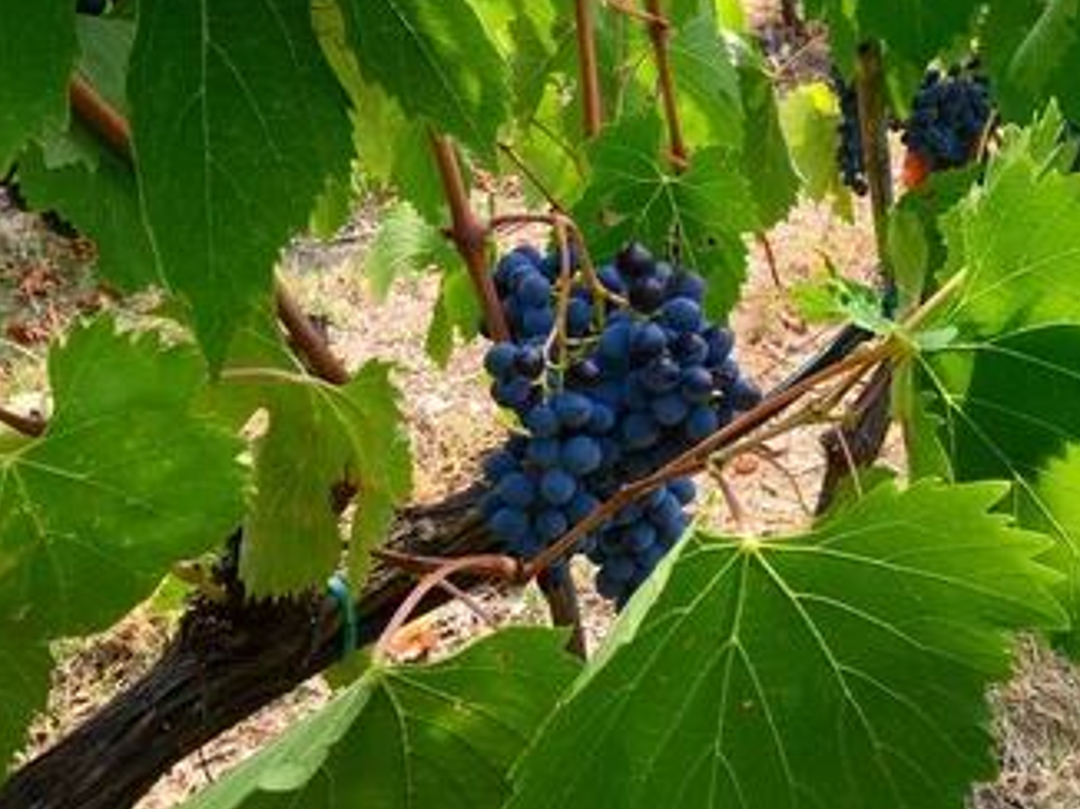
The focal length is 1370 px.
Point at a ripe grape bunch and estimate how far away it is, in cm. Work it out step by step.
Location: (604, 402)
Edge pixels: (597, 588), (624, 247)
Apparent span = √((624 − 597)² + (588 − 247)²) = 342 px
Real span ≈ 14.0 cm
Depth = focal length × real span ÷ apparent span = 1370 × 14.0 ÷ 342 = 56.1 cm
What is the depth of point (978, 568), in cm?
42.3
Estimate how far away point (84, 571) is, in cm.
45.9
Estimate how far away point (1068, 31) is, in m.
0.78
